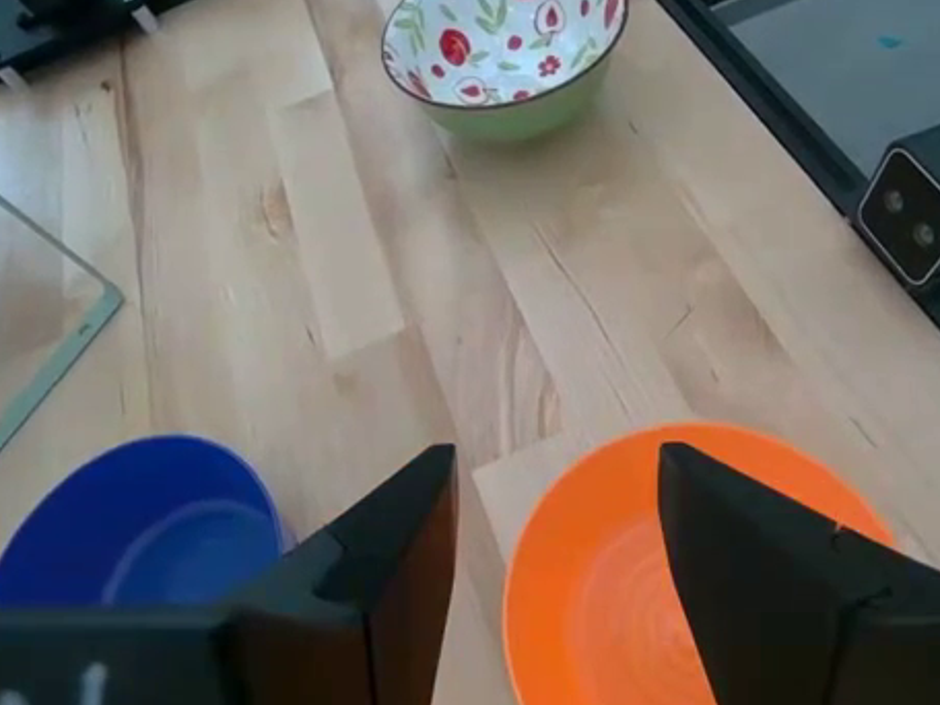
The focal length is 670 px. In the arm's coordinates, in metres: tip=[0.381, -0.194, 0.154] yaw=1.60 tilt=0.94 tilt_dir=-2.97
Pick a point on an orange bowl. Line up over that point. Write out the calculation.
Orange bowl: pixel (605, 666)
Where the gripper would land: (616, 646)
Offset right in the image ≈ -0.004 m
Offset up in the image ≈ -0.007 m
Image right, in the arm's axes = (cos(yaw), sin(yaw)) = (cos(1.60), sin(1.60)) = (-0.029, 1.000)
Image up, in the arm's axes = (-sin(yaw), cos(yaw)) = (-1.000, -0.029)
Move = offset right * image right + offset up * image up = -0.004 * (-0.029, 1.000) + (-0.007) * (-1.000, -0.029) = (0.007, -0.004) m
New position = tip + move = (0.381, -0.194) + (0.007, -0.004) = (0.388, -0.198) m
Distance to move = sqrt(0.007^2 + (-0.004)^2) = 0.008 m
Already lined up (within 0.02 m)? 0.008 < 0.02, so yes
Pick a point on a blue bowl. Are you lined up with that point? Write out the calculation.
Blue bowl: pixel (155, 528)
Where the gripper would land: (616, 646)
Offset right in the image ≈ -0.191 m
Offset up in the image ≈ 0.053 m
Image right, in the arm's axes = (cos(yaw), sin(yaw)) = (cos(1.60), sin(1.60)) = (-0.029, 1.000)
Image up, in the arm's axes = (-sin(yaw), cos(yaw)) = (-1.000, -0.029)
Move = offset right * image right + offset up * image up = -0.191 * (-0.029, 1.000) + 0.053 * (-1.000, -0.029) = (-0.047, -0.193) m
New position = tip + move = (0.381, -0.194) + (-0.047, -0.193) = (0.334, -0.387) m
Distance to move = sqrt((-0.047)^2 + (-0.193)^2) = 0.199 m
Lined up (within 0.02 m)? 0.199 >= 0.02, so no
